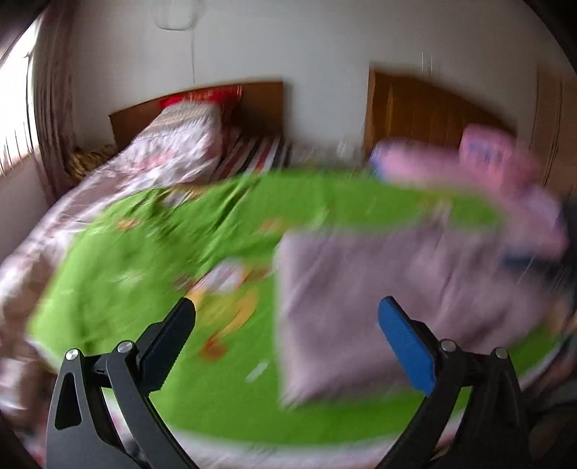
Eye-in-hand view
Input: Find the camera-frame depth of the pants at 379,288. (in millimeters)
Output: roughly 249 millimeters
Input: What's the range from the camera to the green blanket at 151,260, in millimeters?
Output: roughly 294 millimeters
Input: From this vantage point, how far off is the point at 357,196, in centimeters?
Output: roughly 48.9 centimeters
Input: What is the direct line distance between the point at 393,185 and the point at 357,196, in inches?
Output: roughly 6.4 inches
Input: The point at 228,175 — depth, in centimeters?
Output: roughly 102.4 centimeters
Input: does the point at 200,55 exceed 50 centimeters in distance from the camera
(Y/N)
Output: Y
